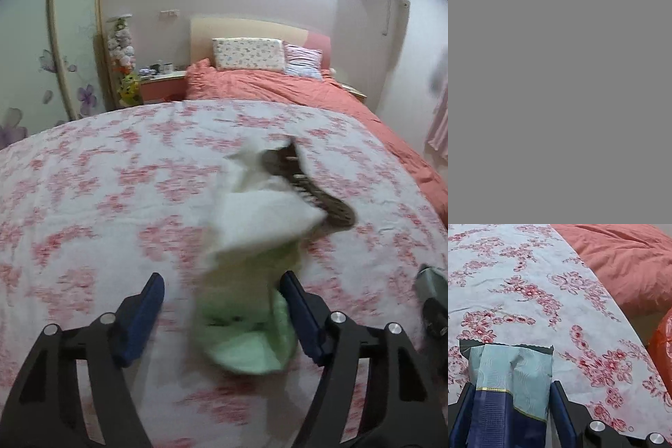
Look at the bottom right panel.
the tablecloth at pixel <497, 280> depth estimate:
19.3 cm
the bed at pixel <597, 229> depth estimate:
96.1 cm
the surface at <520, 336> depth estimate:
15.2 cm
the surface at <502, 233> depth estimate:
26.7 cm
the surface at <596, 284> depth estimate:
20.7 cm
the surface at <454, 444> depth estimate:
6.2 cm
